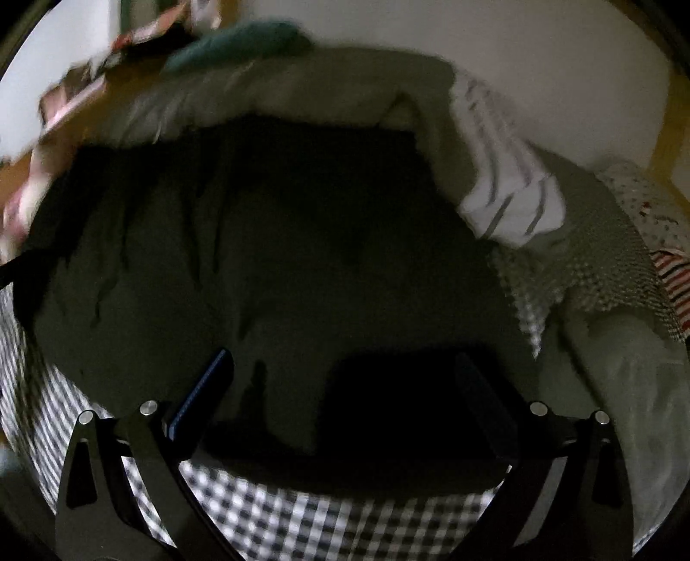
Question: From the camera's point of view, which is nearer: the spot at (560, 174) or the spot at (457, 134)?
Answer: The spot at (457, 134), I think.

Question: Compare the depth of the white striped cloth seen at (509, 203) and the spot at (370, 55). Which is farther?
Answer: The spot at (370, 55) is more distant.

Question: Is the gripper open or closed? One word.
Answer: Open

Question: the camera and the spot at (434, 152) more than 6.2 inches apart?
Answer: yep

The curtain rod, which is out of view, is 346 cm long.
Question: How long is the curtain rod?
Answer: The curtain rod is 346 cm long.

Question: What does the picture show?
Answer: A gripper is held over a large black cloth item lying on a checkered surface, with other fabrics piled around it.

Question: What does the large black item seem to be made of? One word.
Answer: Fabric

